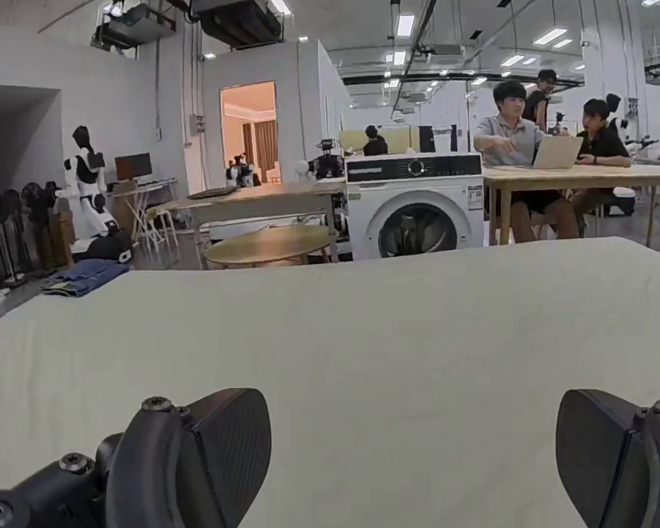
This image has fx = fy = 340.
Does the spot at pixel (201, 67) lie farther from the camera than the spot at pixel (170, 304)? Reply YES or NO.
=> YES
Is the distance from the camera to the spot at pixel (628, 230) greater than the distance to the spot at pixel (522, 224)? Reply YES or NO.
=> YES
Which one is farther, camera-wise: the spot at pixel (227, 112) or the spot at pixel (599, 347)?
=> the spot at pixel (227, 112)
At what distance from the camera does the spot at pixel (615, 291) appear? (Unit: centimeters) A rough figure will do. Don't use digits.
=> fifty-four centimetres
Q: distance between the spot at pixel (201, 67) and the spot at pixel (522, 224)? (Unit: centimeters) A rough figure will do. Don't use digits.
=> six hundred forty-five centimetres
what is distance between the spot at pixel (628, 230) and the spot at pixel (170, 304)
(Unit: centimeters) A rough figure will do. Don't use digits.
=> three hundred ninety-seven centimetres
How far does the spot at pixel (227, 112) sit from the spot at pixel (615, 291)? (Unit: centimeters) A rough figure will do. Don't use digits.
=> seven hundred twenty-eight centimetres
